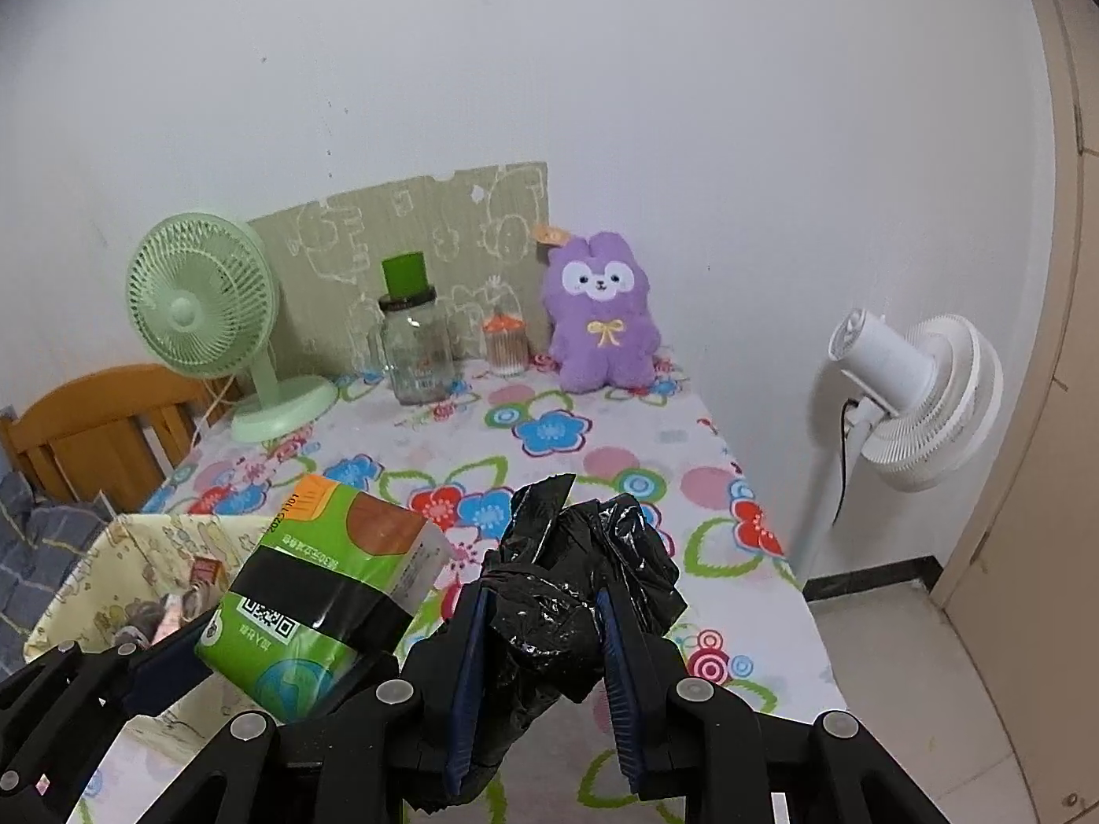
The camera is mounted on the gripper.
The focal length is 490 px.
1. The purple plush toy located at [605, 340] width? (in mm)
Somewhere near 122 mm.
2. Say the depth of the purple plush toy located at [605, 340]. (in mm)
It's about 562 mm away.
